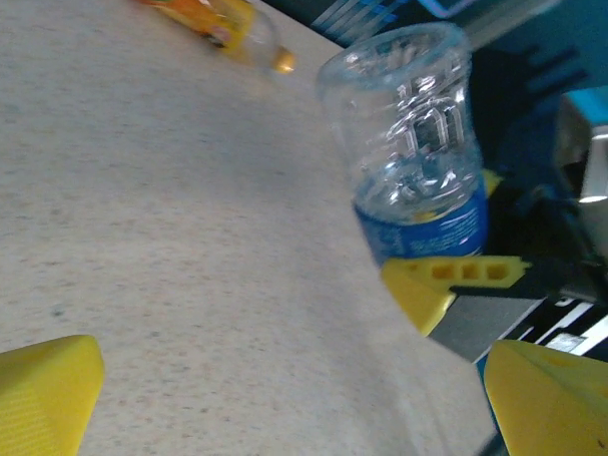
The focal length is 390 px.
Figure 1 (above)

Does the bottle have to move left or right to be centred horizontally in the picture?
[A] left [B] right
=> B
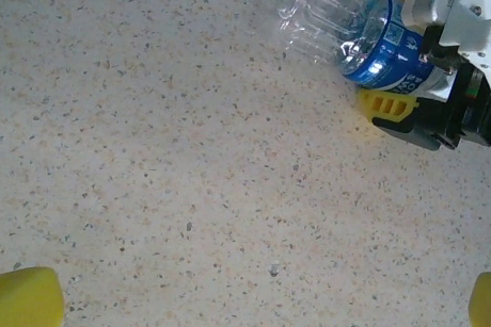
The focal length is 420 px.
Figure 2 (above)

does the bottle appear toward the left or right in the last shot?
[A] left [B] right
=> B
